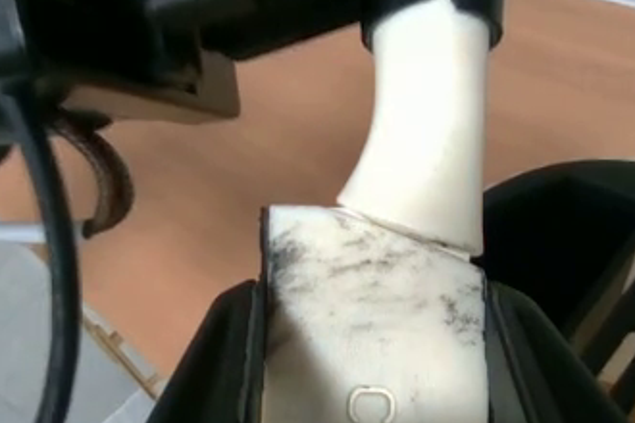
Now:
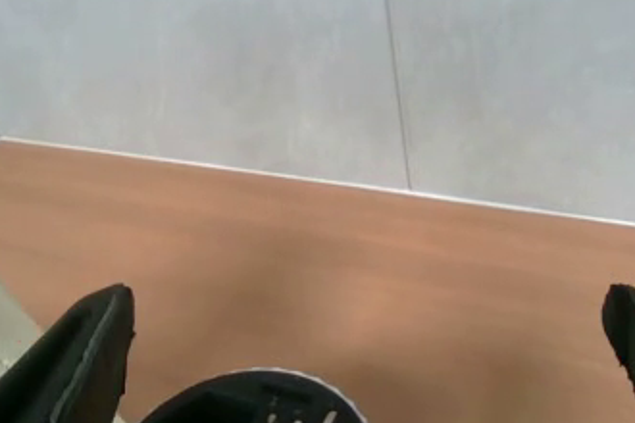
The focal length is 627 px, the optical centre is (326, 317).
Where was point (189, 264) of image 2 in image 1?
hidden
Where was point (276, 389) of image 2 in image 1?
out of view
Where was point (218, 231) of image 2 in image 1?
hidden
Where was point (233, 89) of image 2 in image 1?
out of view
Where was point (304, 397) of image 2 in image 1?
out of view
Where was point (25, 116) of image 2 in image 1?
out of view
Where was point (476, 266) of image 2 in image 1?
out of view
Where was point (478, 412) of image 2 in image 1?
out of view
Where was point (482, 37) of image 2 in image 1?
out of view
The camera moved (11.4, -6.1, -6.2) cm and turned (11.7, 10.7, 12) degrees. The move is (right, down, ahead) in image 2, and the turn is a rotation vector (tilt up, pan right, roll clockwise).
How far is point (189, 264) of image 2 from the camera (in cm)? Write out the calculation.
Same point in image 1: hidden, so can't triangulate
Depth by eye ≈ 81.8 cm
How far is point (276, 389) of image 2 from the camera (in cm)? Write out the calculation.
Same point in image 1: out of view, so can't triangulate
Depth by eye ≈ 35.2 cm
